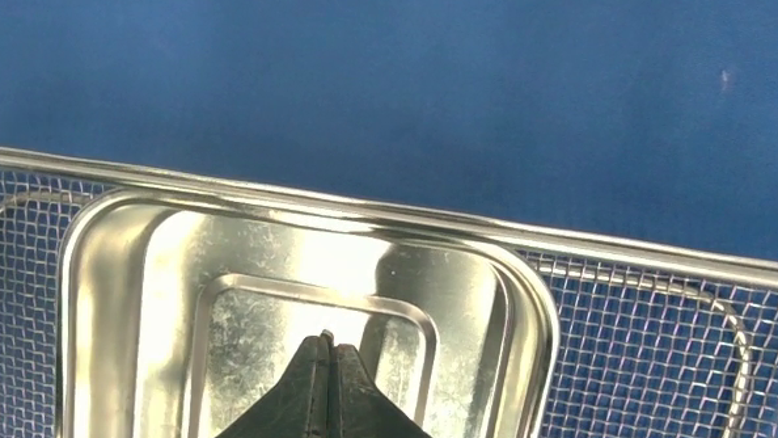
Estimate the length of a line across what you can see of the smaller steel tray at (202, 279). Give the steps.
True size ≈ 15.6 cm
Opposite edges: (60, 319), (557, 319)
Apparent size = 557 − 60 = 497 px
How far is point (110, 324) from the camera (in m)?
0.210
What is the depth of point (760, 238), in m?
0.191
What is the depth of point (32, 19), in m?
0.222
